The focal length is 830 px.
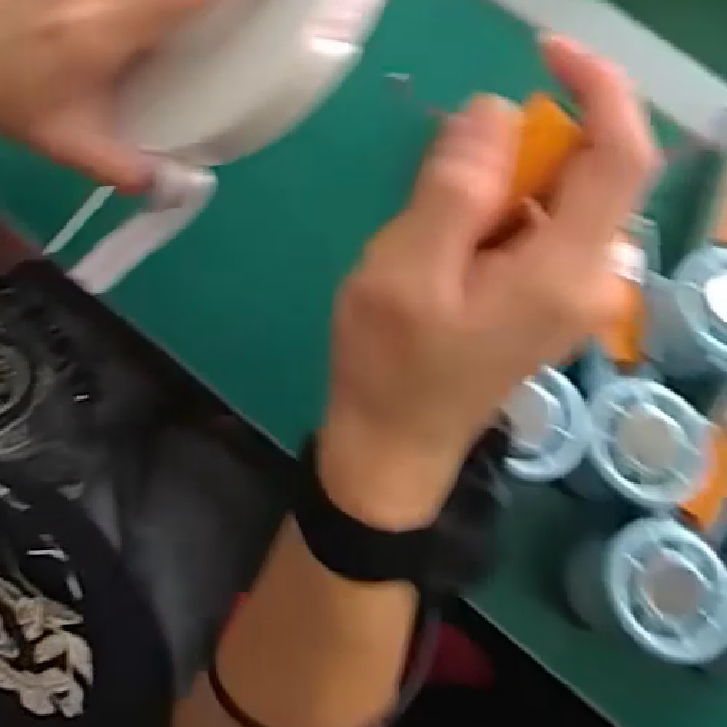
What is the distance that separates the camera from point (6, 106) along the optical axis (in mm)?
294

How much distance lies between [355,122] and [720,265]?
231mm

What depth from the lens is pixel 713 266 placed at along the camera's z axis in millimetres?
461

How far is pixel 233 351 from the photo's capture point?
568 mm

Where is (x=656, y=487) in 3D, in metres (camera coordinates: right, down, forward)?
(0.134, 0.055, 0.438)

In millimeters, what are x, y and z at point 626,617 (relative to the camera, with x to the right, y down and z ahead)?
(116, 114, 431)

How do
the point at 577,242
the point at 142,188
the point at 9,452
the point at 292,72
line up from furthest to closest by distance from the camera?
the point at 9,452 → the point at 142,188 → the point at 292,72 → the point at 577,242

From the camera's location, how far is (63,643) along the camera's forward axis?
40.6 cm

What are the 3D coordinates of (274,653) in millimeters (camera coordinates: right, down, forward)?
(-36, 106, 324)

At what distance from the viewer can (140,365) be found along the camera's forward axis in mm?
551

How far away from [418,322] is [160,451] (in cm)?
34.1

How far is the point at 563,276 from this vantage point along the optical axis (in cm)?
23.1

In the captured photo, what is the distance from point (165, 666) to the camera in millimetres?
442

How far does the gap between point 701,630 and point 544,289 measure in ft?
0.90

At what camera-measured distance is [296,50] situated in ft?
0.87

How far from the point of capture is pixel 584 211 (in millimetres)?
231

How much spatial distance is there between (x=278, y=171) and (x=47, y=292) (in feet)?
0.58

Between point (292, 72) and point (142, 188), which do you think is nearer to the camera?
point (292, 72)

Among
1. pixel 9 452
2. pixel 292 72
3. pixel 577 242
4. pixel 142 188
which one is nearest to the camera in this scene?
pixel 577 242

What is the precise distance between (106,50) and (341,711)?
0.812 feet

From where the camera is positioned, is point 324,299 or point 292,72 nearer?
point 292,72

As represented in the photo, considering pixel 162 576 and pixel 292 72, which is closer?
pixel 292 72
